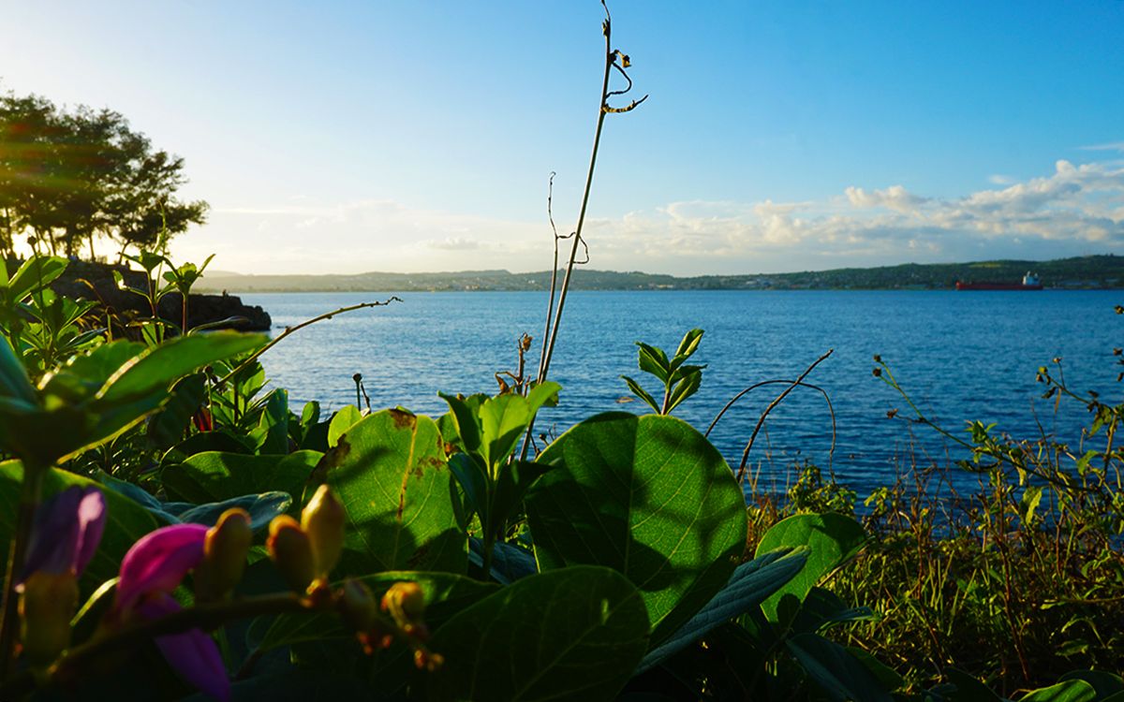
Q1. Please report how much more distance separates the camera from the plant stem seen at <577, 232> than from the seed pod seen at <324, 529>. (in cm)
A1. 38.5 centimetres.

Q2. What's the z-distance of the large green leaf seen at <332, 627> from the camera (cm)?
A2. 31.7 centimetres.

Q3. Distance of the pink flower seen at <66, 533> from the lens (cm)?
A3. 25.3 centimetres.

